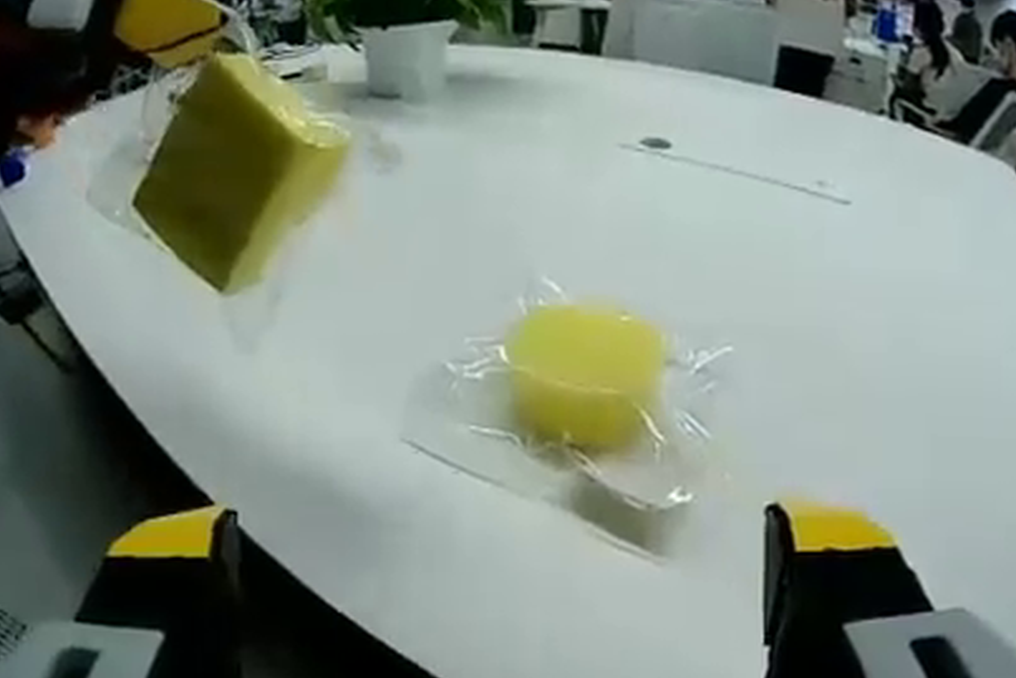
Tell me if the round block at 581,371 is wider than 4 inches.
No
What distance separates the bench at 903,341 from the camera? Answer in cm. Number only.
30.3
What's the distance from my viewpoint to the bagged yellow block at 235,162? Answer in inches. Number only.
7.3
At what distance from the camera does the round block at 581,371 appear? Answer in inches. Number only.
9.6
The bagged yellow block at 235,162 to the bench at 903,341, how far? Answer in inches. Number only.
16.5
